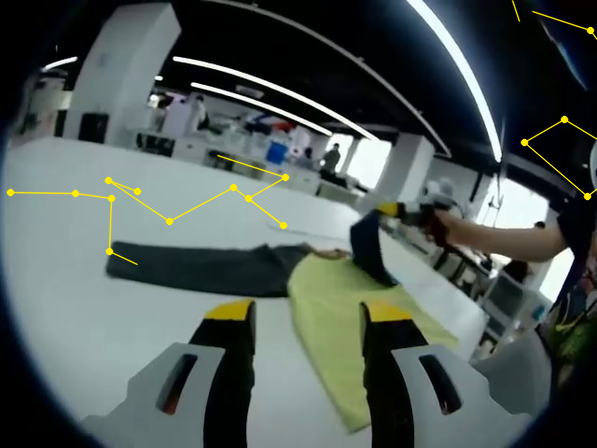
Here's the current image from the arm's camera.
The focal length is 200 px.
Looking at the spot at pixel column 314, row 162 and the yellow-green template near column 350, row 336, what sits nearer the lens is the yellow-green template near column 350, row 336.
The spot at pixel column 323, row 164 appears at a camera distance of 4.8 m.
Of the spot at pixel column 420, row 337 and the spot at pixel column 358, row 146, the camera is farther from the spot at pixel column 358, row 146.
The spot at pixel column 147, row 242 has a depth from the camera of 0.3 m.
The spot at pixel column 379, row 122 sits 4.4 m from the camera.
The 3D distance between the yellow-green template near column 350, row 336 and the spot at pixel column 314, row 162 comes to 4.6 m.
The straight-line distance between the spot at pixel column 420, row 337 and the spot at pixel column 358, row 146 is 6.4 m.
